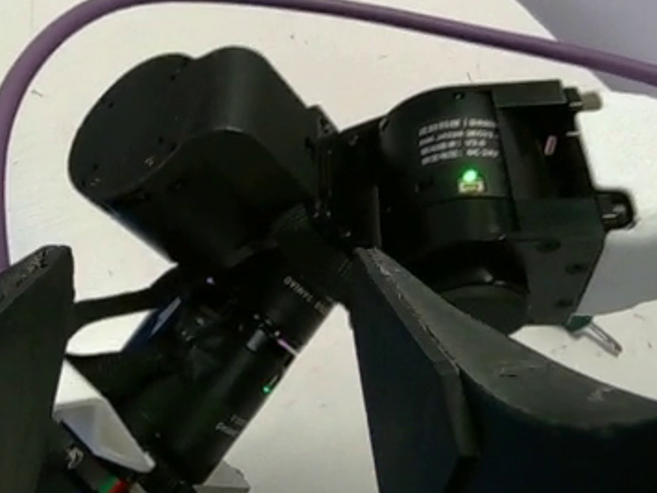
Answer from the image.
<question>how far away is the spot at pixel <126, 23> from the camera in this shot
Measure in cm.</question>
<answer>64.2 cm</answer>
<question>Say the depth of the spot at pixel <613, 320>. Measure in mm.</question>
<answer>655 mm</answer>
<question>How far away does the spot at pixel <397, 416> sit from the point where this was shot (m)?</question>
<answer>0.111 m</answer>
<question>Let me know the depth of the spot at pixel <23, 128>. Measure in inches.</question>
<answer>21.4 in</answer>
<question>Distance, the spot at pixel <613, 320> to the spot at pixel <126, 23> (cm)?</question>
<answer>50.4 cm</answer>
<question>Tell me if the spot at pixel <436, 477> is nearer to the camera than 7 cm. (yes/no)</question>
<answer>no</answer>
